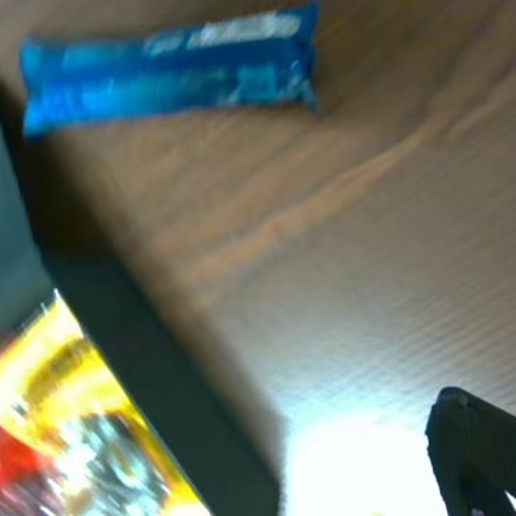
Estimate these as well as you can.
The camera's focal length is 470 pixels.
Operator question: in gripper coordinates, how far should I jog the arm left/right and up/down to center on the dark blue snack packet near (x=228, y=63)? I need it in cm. Shift 1.3 centimeters right and 6.2 centimeters up.
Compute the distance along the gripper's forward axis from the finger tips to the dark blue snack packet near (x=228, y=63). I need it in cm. Still 18.0 centimeters.
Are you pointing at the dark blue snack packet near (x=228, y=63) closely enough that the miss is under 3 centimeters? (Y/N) N
